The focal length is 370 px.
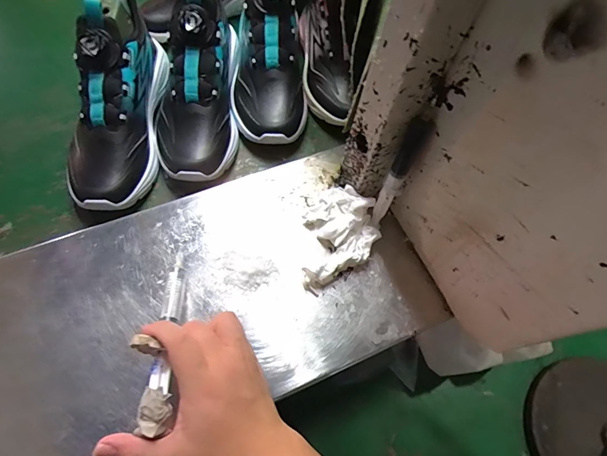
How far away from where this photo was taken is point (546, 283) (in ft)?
0.858

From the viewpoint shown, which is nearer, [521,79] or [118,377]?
[521,79]

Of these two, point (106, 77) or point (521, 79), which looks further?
point (106, 77)

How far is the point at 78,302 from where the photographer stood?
1.166ft

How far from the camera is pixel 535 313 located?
27.9 centimetres

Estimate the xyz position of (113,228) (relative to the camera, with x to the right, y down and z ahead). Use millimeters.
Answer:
(-206, 1, 393)

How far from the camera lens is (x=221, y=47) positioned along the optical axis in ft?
1.406

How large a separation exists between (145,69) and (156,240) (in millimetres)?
213

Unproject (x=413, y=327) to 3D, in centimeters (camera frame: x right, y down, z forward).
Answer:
(11.1, 10.1, 37.7)

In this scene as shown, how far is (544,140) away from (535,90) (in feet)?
0.096

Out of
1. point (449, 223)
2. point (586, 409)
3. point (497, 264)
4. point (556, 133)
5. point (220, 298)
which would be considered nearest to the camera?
point (556, 133)

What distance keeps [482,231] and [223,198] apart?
0.882 ft

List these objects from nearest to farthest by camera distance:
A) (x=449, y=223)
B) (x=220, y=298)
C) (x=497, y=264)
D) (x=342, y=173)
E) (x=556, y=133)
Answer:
(x=556, y=133) → (x=497, y=264) → (x=449, y=223) → (x=220, y=298) → (x=342, y=173)

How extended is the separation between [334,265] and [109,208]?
0.258m

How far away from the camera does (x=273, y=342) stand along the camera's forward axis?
363 millimetres

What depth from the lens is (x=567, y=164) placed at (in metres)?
0.214

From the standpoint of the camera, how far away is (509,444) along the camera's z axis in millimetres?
966

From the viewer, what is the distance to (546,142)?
221mm

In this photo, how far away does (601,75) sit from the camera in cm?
18.4

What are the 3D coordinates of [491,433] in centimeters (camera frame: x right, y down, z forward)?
(48.9, 53.6, 97.9)

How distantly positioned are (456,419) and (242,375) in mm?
925

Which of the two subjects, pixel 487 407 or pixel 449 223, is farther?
pixel 487 407

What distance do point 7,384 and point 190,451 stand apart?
195 mm
